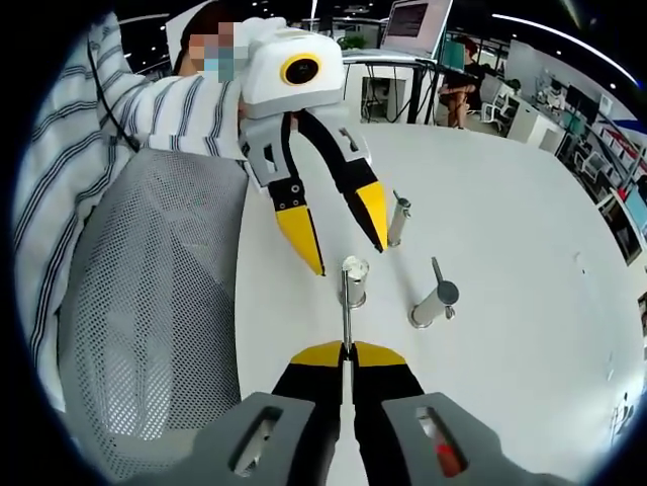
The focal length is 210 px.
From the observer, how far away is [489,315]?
0.186m

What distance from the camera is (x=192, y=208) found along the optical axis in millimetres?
226

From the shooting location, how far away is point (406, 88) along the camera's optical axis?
1.476 m

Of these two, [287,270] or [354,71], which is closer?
[287,270]

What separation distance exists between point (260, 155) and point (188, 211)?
0.529 feet

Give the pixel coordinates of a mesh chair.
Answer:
[152,304]

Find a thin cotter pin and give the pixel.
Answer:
(346,304)

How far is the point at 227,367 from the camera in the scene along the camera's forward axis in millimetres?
188

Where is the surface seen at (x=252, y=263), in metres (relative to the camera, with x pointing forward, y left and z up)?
(0.229, 0.097, -0.018)

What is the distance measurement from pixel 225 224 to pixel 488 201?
1.358 feet

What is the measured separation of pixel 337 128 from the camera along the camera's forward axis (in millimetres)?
148

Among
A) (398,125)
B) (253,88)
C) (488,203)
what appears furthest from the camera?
(398,125)

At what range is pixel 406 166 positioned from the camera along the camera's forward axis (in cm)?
33.3

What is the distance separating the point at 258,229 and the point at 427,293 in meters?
0.212

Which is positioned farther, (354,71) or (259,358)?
(354,71)

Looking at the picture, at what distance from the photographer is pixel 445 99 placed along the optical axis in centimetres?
153.4

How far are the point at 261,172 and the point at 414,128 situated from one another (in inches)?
17.67

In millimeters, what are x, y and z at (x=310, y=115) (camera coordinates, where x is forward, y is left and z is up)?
(146, 21, 104)

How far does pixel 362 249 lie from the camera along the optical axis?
0.781 feet
